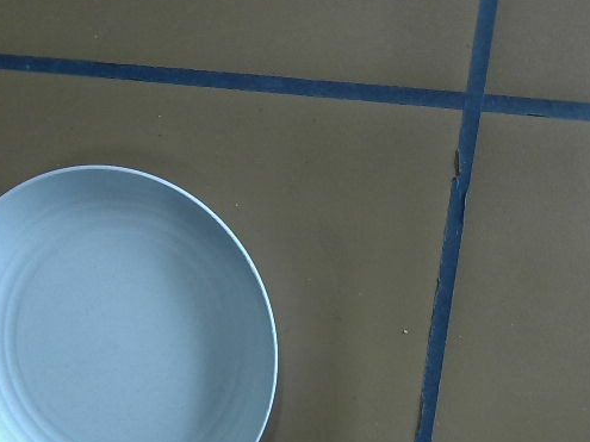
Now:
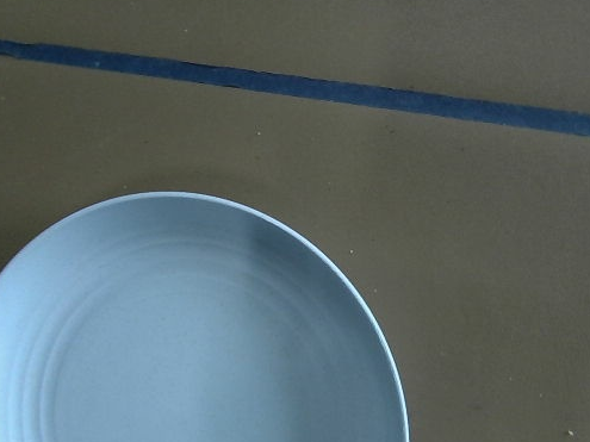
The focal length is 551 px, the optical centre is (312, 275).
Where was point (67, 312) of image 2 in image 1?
[19, 266]
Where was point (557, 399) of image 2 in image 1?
[395, 307]
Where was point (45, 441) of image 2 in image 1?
[11, 368]
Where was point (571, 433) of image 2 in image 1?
[405, 331]
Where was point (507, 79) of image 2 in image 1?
[344, 63]
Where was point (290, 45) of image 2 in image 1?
[178, 44]
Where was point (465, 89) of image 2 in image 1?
[313, 73]
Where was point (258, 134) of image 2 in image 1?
[158, 116]
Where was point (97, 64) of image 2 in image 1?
[27, 67]
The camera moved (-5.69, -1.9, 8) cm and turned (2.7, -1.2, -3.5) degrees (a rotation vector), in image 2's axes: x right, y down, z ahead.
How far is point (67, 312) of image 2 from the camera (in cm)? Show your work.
Match in image 1: (19, 266)
Lens distortion: small
With the camera's turn undone = (19, 266) rotated by (-2.7, 1.2, 3.5) degrees = (34, 275)
Shift in y = 275 - 312 = -37 px
Pixels from centre = 275 - 275 = 0 px
Depth = (focal length * move down - pixels from centre * move ahead) / shift = (551 * (-1.9) - 0 * 8) / (-37) = (-1046.9 - 0) / (-37) = -1046.9 / (-37) = 28.3 cm
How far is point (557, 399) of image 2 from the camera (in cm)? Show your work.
Match in image 1: (395, 307)
Lens distortion: small
With the camera's turn undone = (395, 307) rotated by (-2.7, 1.2, 3.5) degrees = (404, 339)
Shift in x = 404 - 557 = -153 px
Pixels from centre = 404 - 312 = 92 px
Depth = (focal length * move right - pixels from centre * move ahead) / shift = (551 * (-5.69) - 92 * 8) / (-153) = (-3135.19 - 736) / (-153) = -3871.19 / (-153) = 25.3 cm
